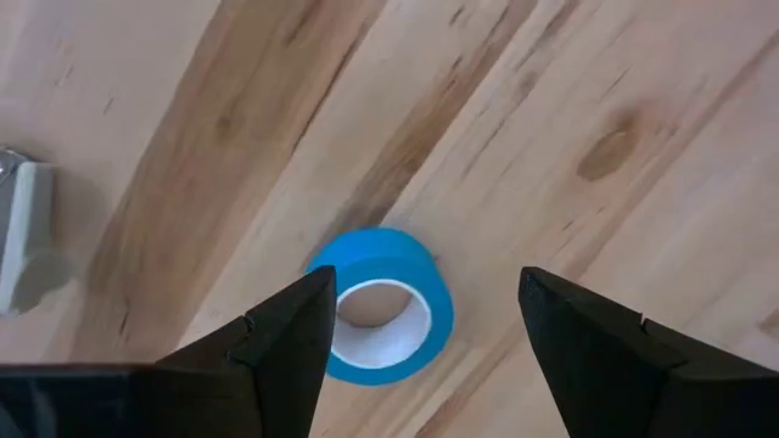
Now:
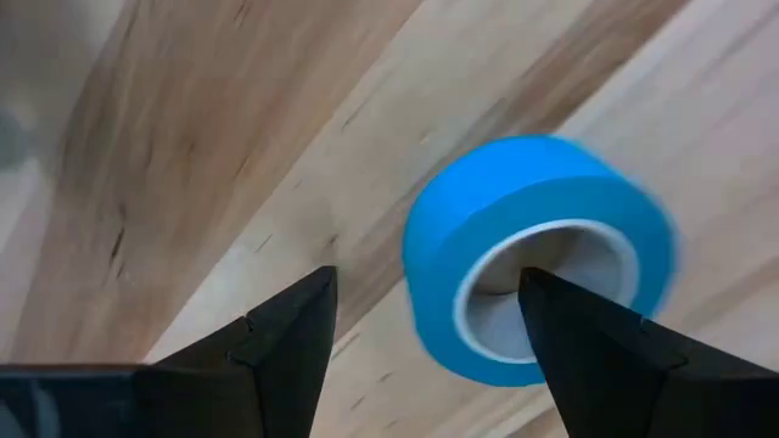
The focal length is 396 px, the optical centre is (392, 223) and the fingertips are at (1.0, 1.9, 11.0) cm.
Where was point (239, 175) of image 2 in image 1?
[195, 273]
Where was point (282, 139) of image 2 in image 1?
[217, 251]
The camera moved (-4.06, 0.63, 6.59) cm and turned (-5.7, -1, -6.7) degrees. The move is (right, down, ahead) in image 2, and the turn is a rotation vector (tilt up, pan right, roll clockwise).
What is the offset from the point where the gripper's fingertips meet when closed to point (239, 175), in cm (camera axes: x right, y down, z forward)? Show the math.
Match in image 1: (195, 273)
Lens distortion: small
With the camera's turn undone = (195, 273) rotated by (5.7, 1, 6.7) degrees = (202, 211)
Parallax in x = 202 - 239 = -37 px
Pixels from centre = 202 - 392 = -190 px
Depth = (focal length * move right - pixels from centre * move ahead) / parallax = (396 * (-4.06) - (-190) * 6.59) / (-37) = (-1607.76 - (-1252.1)) / (-37) = -355.66 / (-37) = 9.6 cm
Right of the camera = (x - centre x) * depth / focal length = (239 - 392) * 9.6 / 396 = -3.7 cm
Down from the camera = (y - centre y) * depth / focal length = (175 - 223) * 9.6 / 396 = -1.2 cm
Offset = (right, down, depth) - fingertips = (-3.7, -1.2, 9.6) - (1.0, 1.9, 11.0) = (-4.7, -3.1, -1.4) cm
Between the fingers? no
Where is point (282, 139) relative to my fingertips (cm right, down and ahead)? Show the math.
Match in image 1: (217, 251)
Lens distortion: small
With the camera's turn undone = (217, 251) rotated by (5.7, 1, 6.7) degrees = (225, 192)
Parallax in x = 225 - 282 = -57 px
Pixels from centre = 225 - 392 = -167 px
Depth = (focal length * move right - pixels from centre * move ahead) / parallax = (396 * (-4.06) - (-167) * 6.59) / (-57) = (-1607.76 - (-1100.53)) / (-57) = -507.23 / (-57) = 8.9 cm
Right of the camera = (x - centre x) * depth / focal length = (282 - 392) * 8.9 / 396 = -2.5 cm
Down from the camera = (y - centre y) * depth / focal length = (139 - 223) * 8.9 / 396 = -1.9 cm
Offset = (right, down, depth) - fingertips = (-2.5, -1.9, 8.9) - (1.0, 1.9, 11.0) = (-3.5, -3.8, -2.1) cm
Between the fingers? no
